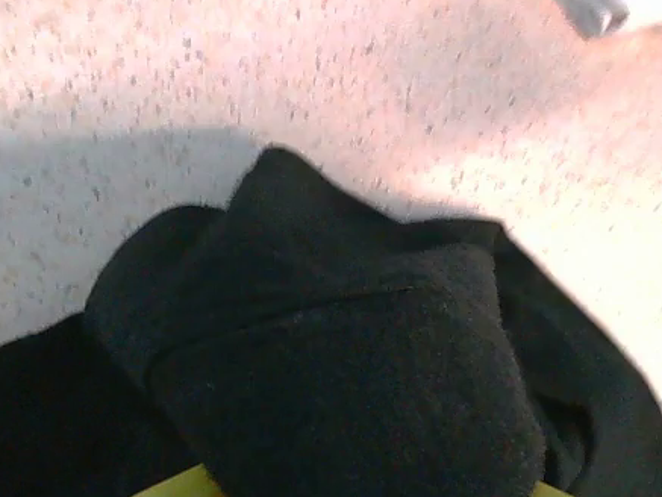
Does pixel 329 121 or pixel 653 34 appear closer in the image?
pixel 329 121

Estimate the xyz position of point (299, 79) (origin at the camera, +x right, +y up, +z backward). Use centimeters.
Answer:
(-1.7, 9.4, -32.5)

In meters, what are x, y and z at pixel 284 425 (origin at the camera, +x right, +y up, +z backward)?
(-0.006, -0.024, -0.082)

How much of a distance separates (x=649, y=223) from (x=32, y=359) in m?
0.365

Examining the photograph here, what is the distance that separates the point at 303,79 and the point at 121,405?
7.63 inches

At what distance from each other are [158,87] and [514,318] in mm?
210

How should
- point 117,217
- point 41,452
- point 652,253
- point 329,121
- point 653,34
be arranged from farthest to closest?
point 653,34
point 652,253
point 329,121
point 117,217
point 41,452

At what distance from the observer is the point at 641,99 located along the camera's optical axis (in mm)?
429

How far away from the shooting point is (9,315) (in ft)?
0.771

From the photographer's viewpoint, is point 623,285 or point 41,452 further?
point 623,285

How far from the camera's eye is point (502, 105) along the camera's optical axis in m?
0.374

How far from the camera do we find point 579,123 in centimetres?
39.5

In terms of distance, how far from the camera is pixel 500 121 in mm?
368

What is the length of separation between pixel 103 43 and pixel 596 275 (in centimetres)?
30.2

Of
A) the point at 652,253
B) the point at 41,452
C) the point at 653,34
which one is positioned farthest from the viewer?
the point at 653,34

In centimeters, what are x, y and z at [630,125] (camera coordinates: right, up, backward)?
(21.6, 8.9, -41.4)

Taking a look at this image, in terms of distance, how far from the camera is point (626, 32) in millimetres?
454

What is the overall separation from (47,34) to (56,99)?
0.037 m

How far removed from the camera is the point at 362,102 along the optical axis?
0.335 m

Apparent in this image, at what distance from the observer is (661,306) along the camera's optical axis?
0.360 metres

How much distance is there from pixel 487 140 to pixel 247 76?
15.0cm

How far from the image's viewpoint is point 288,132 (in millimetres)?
310

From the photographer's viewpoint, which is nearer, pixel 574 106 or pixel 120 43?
pixel 120 43
